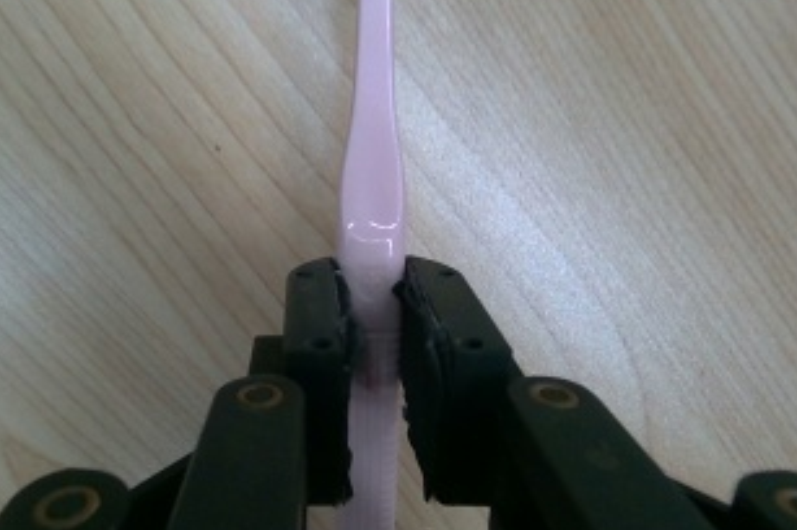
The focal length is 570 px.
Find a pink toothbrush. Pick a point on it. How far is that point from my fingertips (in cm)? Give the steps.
Where the fingertips would meet: pixel (365, 305), depth ≈ 11.2 cm
Pink toothbrush: pixel (369, 206), depth ≈ 10.1 cm
Ahead = object depth - fingertip depth = 10.1 - 11.2 = -1.1 cm
Right of the fingertips ≈ 0.0 cm
Down from the fingertips ≈ -1.8 cm
Straight-line distance = √(ahead² + right² + down²) = √((-1.1)² + 0.0² + (-1.8)²) = 2.1 cm
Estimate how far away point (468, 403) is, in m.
0.08
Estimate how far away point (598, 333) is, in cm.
13.5
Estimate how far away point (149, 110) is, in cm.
13.2
